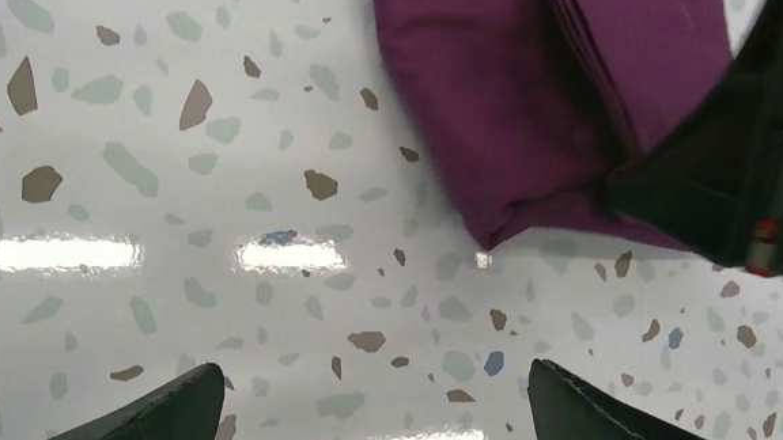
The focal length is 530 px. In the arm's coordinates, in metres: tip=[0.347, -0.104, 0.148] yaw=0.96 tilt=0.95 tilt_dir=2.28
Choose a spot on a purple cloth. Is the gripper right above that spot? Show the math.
Purple cloth: at (515, 79)
Going straight down, the gripper lands at: (300, 344)
Offset right in the picture: about 0.115 m
Offset up in the picture: about 0.150 m
Picture right, in the arm's axes = (cos(yaw), sin(yaw)) = (cos(0.96), sin(0.96)) = (0.574, 0.819)
Picture up, in the arm's axes = (-sin(yaw), cos(yaw)) = (-0.819, 0.574)
Move = offset right * picture right + offset up * picture up = 0.115 * (0.574, 0.819) + 0.150 * (-0.819, 0.574) = (-0.057, 0.180) m
Goal = tip + move = (0.347, -0.104) + (-0.057, 0.180) = (0.290, 0.076) m
Length of the move = sqrt((-0.057)^2 + 0.180^2) = 0.189 m
Lined up (within 0.02 m)? 0.189 >= 0.02, so no
